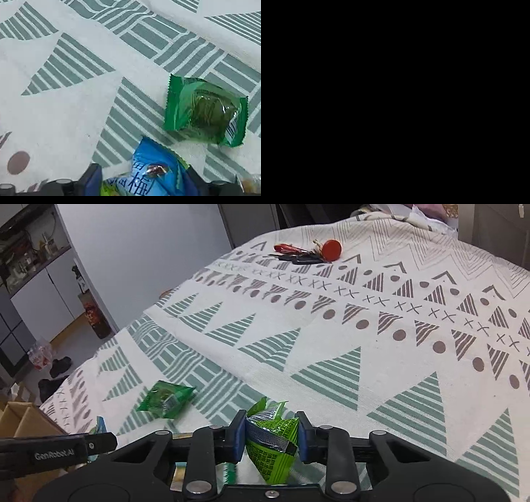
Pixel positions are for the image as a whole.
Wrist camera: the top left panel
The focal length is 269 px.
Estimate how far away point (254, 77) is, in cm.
21.4
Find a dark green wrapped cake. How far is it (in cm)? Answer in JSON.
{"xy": [204, 112], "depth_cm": 16.6}
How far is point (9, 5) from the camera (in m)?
0.270
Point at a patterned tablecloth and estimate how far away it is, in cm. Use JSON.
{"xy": [109, 39], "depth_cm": 23.9}
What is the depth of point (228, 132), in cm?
16.2
